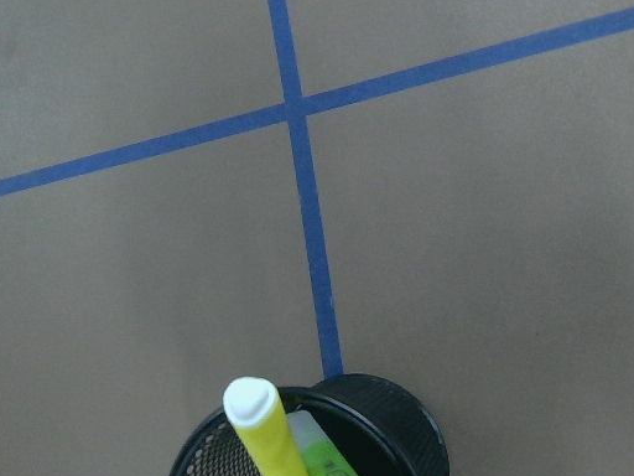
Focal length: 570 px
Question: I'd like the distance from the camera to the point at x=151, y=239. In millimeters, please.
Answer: 313

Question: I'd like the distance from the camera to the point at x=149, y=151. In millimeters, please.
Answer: 321

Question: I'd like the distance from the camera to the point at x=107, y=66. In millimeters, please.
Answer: 338

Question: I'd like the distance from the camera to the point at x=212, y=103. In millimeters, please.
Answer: 314

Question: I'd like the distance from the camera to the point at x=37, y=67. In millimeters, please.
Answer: 354

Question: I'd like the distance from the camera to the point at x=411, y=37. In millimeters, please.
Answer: 285

